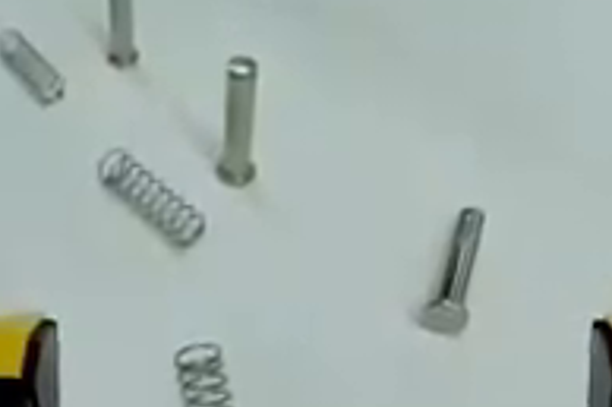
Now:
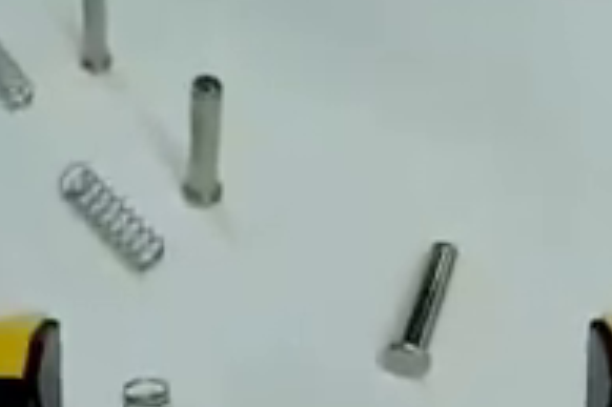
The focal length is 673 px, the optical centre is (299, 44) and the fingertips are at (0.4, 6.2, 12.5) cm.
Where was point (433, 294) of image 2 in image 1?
[464, 255]
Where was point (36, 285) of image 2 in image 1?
[73, 271]
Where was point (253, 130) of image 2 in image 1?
[280, 116]
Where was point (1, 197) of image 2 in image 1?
[35, 190]
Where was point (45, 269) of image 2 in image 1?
[83, 254]
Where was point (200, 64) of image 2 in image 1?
[232, 49]
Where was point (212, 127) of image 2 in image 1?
[247, 109]
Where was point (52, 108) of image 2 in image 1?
[83, 102]
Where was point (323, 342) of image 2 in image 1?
[357, 310]
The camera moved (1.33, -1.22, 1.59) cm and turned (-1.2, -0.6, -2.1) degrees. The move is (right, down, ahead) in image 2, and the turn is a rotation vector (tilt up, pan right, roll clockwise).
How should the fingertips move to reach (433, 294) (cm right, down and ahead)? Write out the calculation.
Match in image 1: (464, 255)
Lens distortion: large, but it mostly cancels out here
Corrected for the turn = (464, 255) rotated by (1.2, 0.6, 2.1) degrees = (463, 246)
Parallax in y = 246 - 294 = -48 px
Pixels from centre = 246 - 44 = 202 px
Depth = (focal length * move down - pixels from centre * move ahead) / parallax = (673 * (-1.22) - 202 * 1.59) / (-48) = (-821.06 - 321.18) / (-48) = -1142.24 / (-48) = 23.8 cm
Right of the camera ≈ 5.1 cm
Down from the camera ≈ 9.4 cm
From the fingertips = (right, down, depth) - fingertips = (5.1, 9.4, 23.8) - (0.4, 6.2, 12.5) = (4.7, 3.2, 11.3) cm
Would the fingertips close on that exact spot? no
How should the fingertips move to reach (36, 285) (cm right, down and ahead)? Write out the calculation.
Match in image 1: (73, 271)
Lens distortion: too large to triangulate
Depth by eye ≈ 22.0 cm
Right of the camera ≈ -9.6 cm
Down from the camera ≈ 8.8 cm
From the fingertips = (right, down, depth) - fingertips = (-9.6, 8.8, 22.0) - (0.4, 6.2, 12.5) = (-10.0, 2.6, 9.5) cm
Would the fingertips close on that exact spot? no
